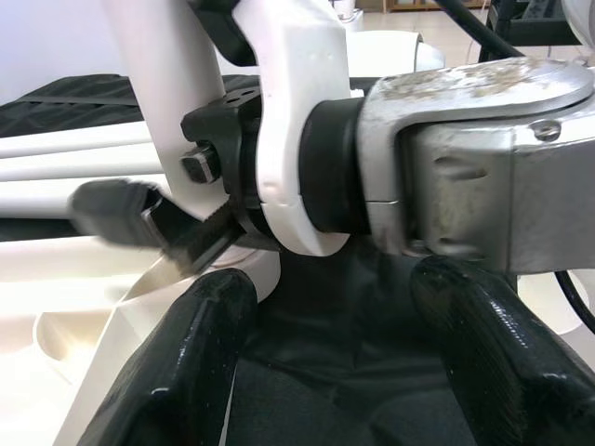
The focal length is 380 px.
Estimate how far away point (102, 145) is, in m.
0.313
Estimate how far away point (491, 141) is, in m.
0.080
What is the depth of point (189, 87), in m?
0.142
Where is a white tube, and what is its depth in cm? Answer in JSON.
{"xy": [165, 46], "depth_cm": 13.4}
